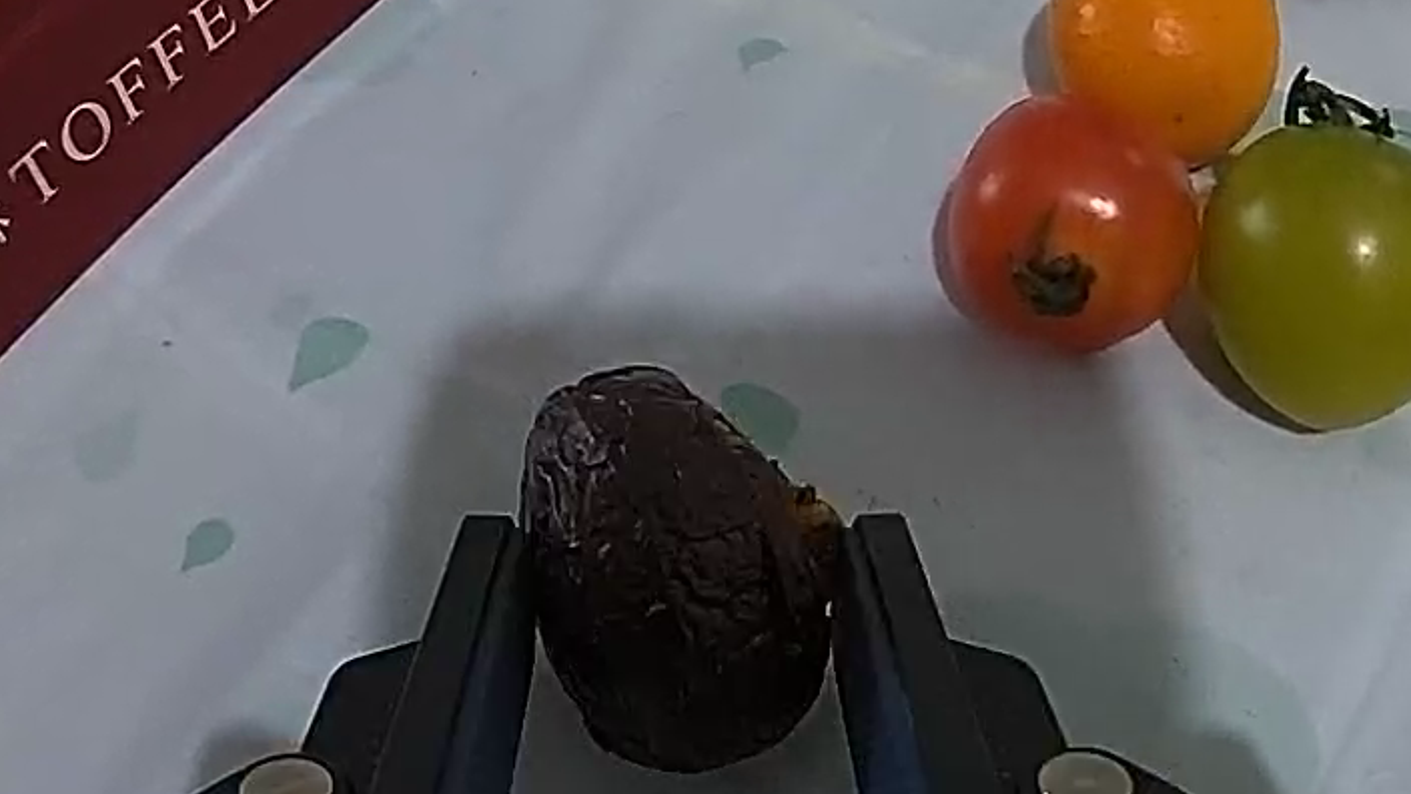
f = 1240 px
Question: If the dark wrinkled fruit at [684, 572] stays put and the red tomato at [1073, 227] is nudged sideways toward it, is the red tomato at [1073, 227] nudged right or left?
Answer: left

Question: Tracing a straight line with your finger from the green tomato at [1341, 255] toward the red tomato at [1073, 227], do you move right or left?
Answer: left

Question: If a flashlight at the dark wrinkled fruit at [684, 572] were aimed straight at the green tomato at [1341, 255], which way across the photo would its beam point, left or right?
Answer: right

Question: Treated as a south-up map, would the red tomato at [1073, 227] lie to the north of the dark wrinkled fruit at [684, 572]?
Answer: no

